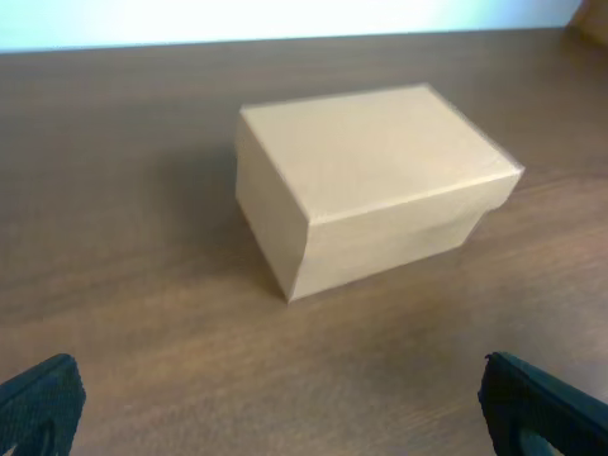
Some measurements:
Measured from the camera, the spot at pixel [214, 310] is 32.2 centimeters away.
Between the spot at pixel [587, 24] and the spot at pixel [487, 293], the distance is 84.4 centimeters.
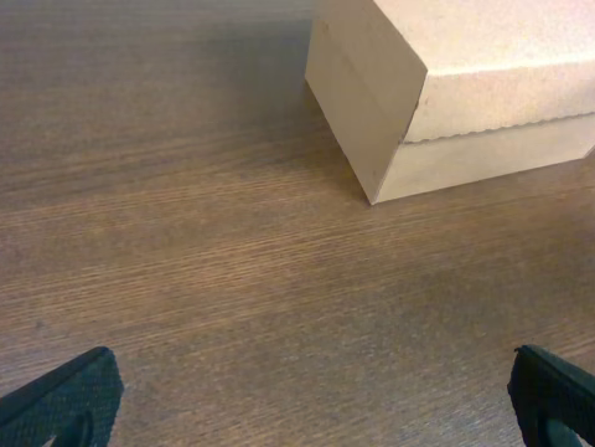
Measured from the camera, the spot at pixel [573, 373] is 7.4 centimeters away.
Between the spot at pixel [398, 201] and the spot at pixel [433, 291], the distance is 6.4 centimeters.
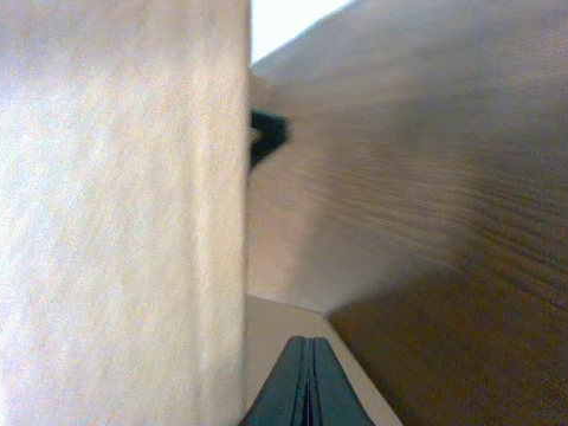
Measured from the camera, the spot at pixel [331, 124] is 39.1 centimeters away.
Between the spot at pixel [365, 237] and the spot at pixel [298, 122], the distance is 24.4 centimeters.
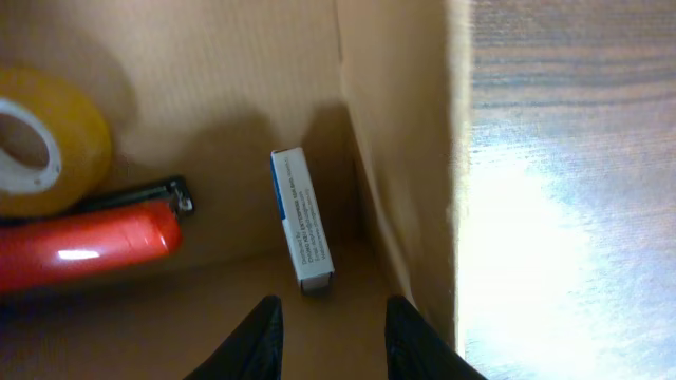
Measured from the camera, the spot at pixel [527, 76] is 16.5 centimeters away.
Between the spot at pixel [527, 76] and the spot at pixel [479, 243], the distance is 9.3 centimeters.
